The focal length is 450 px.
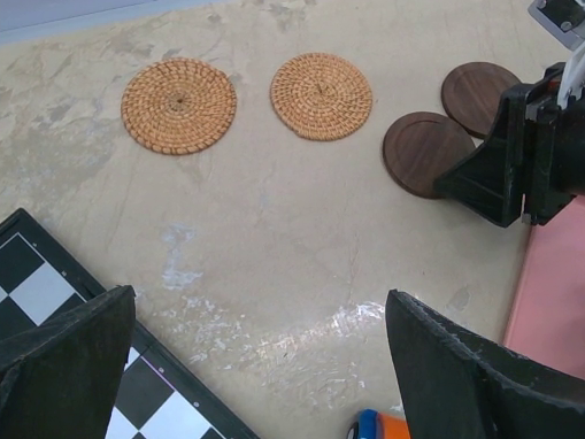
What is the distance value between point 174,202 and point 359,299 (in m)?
0.179

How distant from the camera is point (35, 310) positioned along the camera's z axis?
329 millimetres

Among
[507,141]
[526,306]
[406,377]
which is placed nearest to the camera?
[406,377]

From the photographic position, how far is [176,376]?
1.049 ft

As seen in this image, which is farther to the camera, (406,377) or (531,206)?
(531,206)

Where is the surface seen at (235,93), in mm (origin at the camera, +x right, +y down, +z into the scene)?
(-55, -121, 432)

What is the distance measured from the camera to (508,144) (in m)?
0.303

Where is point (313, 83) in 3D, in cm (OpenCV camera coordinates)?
(2.0, -13.3, 44.0)

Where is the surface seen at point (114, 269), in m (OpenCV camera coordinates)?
(-0.147, 0.041, 0.365)

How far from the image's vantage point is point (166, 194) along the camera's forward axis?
393mm

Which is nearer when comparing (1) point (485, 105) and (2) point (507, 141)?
(2) point (507, 141)

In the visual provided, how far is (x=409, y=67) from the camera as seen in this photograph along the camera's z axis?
1.517ft

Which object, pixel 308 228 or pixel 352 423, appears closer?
pixel 352 423

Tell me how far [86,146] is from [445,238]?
333 mm

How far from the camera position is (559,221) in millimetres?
407

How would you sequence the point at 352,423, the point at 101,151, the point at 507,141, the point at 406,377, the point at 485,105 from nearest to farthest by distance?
1. the point at 406,377
2. the point at 507,141
3. the point at 352,423
4. the point at 101,151
5. the point at 485,105

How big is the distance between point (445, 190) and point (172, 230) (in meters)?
0.234

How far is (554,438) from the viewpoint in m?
0.059

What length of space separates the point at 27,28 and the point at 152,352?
0.369 meters

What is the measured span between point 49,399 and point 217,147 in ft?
1.112

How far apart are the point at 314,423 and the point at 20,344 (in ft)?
0.925

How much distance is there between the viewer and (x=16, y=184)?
38.6 centimetres

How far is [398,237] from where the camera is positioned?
0.393 meters
